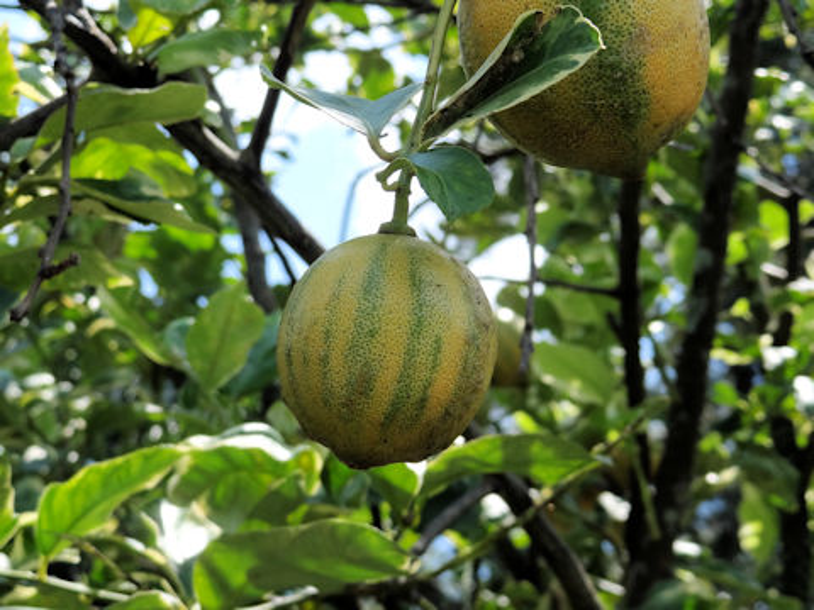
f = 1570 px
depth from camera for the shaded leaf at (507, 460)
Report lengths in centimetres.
Depth: 63.7 centimetres.
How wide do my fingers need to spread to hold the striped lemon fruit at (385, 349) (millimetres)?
Around 65 millimetres, I'd say.
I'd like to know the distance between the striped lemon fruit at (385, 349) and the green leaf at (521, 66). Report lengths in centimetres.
Close to 9.3 centimetres.
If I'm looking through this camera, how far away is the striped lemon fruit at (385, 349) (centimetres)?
47.3 centimetres or so.
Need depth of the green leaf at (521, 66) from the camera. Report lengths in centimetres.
Somewhere near 45.2 centimetres.
